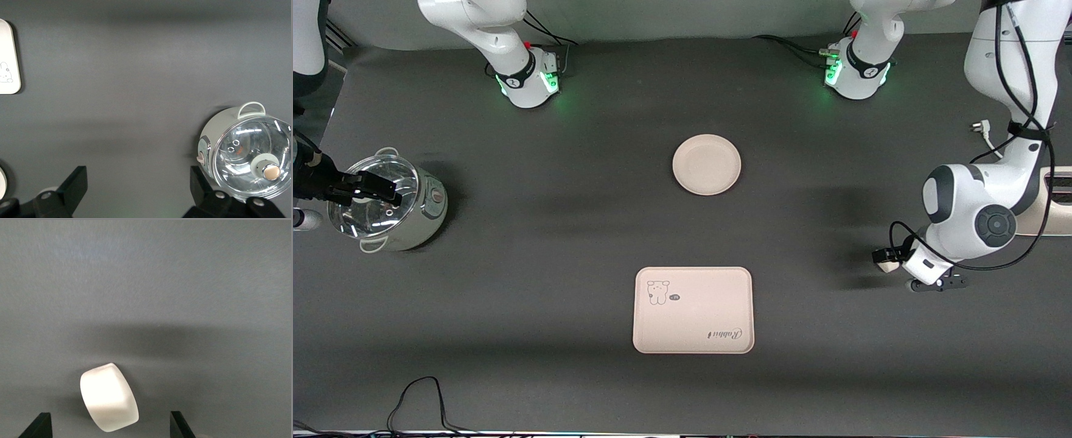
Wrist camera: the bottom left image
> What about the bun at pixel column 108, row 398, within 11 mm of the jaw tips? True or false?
False.
